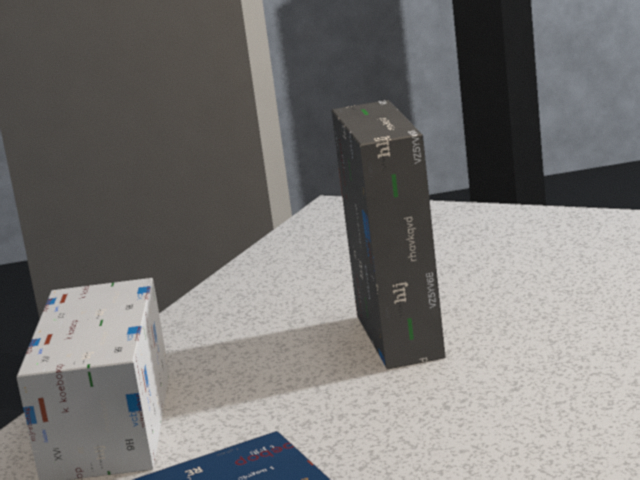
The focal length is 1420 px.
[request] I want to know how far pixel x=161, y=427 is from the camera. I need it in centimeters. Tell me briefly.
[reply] The depth is 91.1 cm.
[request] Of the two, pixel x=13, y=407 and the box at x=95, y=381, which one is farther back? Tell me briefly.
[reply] Pixel x=13, y=407, it's more distant.
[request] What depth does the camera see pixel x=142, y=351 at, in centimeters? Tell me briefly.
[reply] It's about 87.4 cm away.
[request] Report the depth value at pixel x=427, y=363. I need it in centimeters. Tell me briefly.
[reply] Its depth is about 95.1 cm.
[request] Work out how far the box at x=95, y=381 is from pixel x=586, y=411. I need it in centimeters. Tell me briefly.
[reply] About 29.5 cm, straight-line.
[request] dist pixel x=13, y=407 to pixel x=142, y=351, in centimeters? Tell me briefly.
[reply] Close to 188.0 cm.
